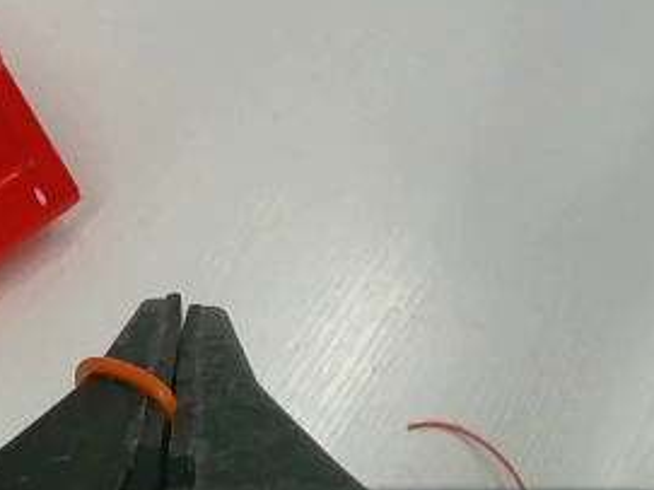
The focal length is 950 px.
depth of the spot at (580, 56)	47.7 cm
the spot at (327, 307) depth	40.6 cm
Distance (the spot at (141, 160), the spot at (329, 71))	10.3 cm
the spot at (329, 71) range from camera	46.1 cm
